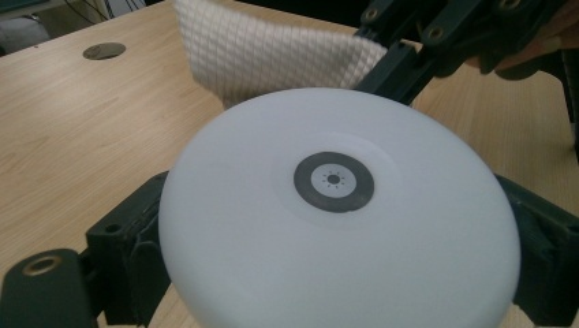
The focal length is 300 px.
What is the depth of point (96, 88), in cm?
31.3
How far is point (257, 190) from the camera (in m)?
0.062
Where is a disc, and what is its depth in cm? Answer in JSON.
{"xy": [336, 222], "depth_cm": 5.7}
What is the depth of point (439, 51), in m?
0.103
